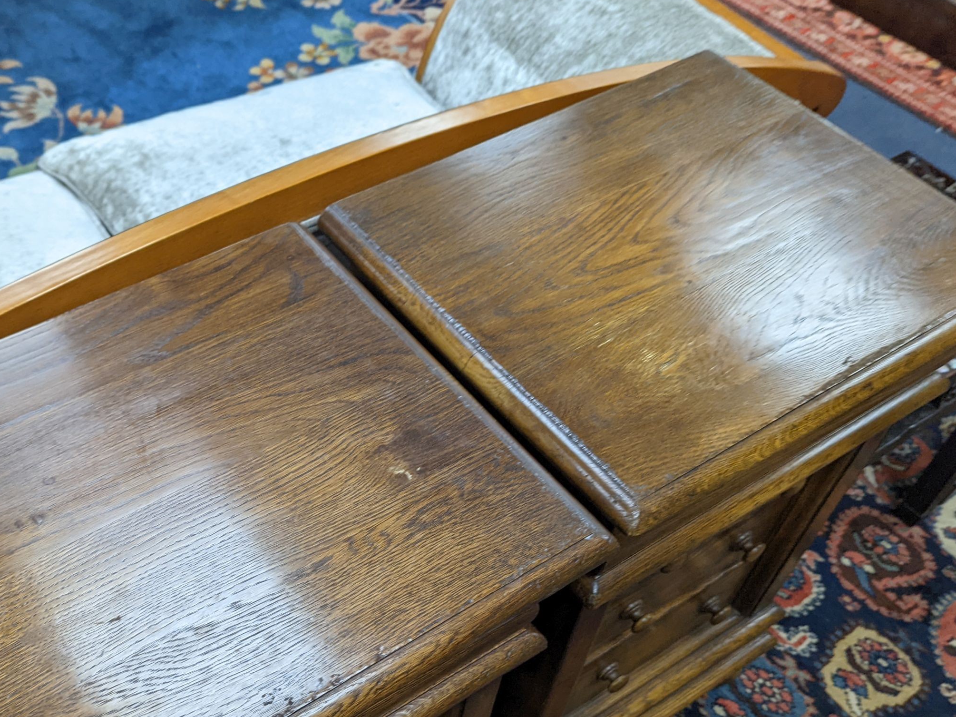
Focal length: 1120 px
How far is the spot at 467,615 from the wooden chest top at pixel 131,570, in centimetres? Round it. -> 23 cm
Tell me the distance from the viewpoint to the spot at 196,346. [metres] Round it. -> 0.89 m
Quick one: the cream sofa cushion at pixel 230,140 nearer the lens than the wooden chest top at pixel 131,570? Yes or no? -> no
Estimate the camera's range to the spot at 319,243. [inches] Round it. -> 39 in
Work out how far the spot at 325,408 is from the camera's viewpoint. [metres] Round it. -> 0.85 m
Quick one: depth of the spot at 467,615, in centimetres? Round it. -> 75 cm
